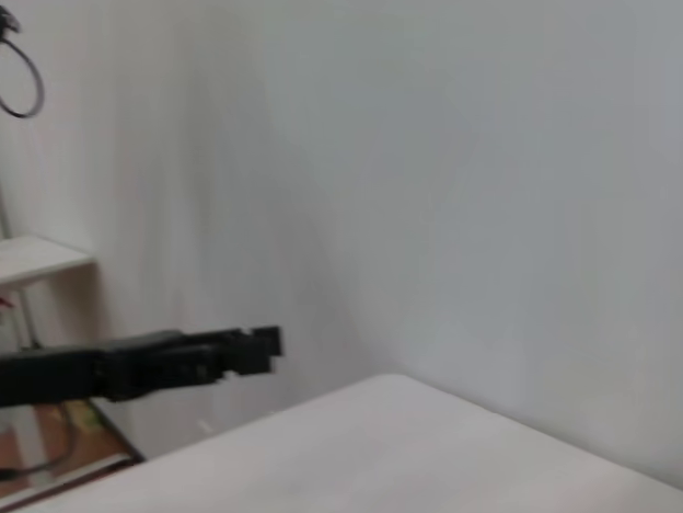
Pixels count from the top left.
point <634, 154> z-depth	485 mm
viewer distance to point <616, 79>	485 mm
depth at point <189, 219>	1242 mm
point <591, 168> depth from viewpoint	517 mm
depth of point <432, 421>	650 mm
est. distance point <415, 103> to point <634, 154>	246 mm
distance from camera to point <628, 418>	533 mm
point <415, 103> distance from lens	672 mm
